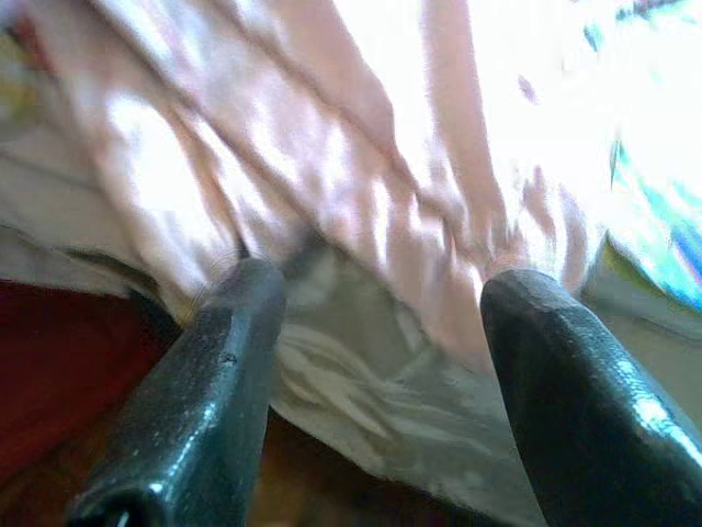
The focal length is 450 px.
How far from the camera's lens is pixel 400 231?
24.4 cm

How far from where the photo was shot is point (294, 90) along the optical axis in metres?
0.250

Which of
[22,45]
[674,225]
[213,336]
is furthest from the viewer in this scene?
[674,225]

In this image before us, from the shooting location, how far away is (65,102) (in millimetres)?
237

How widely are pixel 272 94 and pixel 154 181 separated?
8.1cm

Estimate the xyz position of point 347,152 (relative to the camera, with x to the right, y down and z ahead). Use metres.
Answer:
(-0.001, -0.062, 0.246)

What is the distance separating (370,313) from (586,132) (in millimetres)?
202

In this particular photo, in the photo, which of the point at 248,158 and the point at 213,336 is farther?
the point at 248,158

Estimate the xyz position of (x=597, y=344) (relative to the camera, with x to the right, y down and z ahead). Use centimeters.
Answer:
(3.7, 1.2, 6.5)

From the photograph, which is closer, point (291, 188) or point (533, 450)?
point (533, 450)

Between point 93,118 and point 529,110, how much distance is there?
25.9 cm

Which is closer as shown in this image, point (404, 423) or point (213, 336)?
point (213, 336)

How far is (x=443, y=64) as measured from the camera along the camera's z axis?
0.876ft

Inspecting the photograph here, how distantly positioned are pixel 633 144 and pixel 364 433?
29.8cm

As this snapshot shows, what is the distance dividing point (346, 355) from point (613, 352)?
0.242 m

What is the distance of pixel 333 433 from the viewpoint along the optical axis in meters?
0.371

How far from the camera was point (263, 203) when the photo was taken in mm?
239

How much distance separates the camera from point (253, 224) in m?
0.238

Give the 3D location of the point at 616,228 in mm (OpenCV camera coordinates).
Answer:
(161, -21, 263)

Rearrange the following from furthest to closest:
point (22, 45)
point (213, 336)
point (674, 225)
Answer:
1. point (674, 225)
2. point (22, 45)
3. point (213, 336)

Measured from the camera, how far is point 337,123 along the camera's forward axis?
24.8 centimetres

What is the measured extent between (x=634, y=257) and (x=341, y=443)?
0.265 metres

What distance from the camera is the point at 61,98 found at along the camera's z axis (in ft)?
0.778
